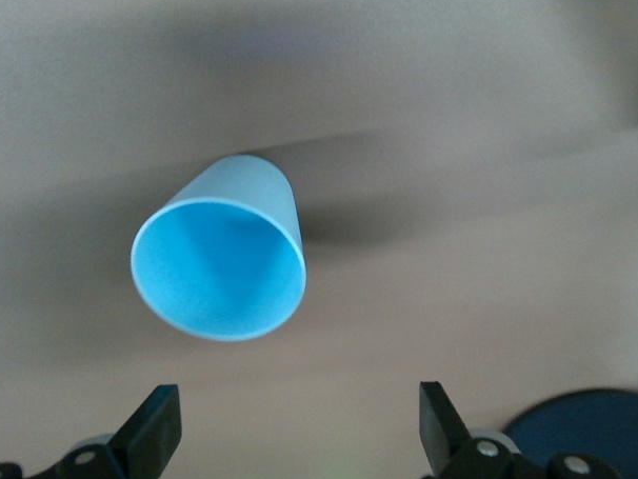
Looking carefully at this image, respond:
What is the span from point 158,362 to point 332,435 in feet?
0.55

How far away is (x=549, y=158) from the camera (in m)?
0.24

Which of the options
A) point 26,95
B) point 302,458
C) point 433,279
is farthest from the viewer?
point 302,458

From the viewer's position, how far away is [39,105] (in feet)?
0.73

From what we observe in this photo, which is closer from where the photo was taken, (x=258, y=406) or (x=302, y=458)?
(x=258, y=406)

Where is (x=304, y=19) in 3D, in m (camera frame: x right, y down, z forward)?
(-0.007, -0.109, 0.201)

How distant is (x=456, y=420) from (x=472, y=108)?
17.0cm

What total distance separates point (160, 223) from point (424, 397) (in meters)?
0.14

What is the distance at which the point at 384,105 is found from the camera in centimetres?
22.3

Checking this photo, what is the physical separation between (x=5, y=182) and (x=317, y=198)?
186 millimetres

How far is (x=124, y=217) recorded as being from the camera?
258 millimetres

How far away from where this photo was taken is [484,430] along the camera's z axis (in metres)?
0.36

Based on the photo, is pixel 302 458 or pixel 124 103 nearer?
pixel 124 103

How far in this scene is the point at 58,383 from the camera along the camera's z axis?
33.4 centimetres

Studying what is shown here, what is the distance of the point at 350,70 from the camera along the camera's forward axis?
214 millimetres

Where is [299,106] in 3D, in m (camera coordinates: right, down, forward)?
(-0.011, -0.073, 0.223)

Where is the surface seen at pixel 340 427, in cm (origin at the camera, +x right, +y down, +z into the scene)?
(2.0, 17.0, 36.6)

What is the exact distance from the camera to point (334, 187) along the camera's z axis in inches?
9.75

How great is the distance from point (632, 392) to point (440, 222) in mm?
254

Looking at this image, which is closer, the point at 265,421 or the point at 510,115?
the point at 510,115

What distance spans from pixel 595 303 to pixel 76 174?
36.2 centimetres

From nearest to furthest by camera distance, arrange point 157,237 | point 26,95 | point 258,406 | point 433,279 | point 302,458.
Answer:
point 157,237 < point 26,95 < point 433,279 < point 258,406 < point 302,458

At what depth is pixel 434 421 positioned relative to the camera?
12.5cm
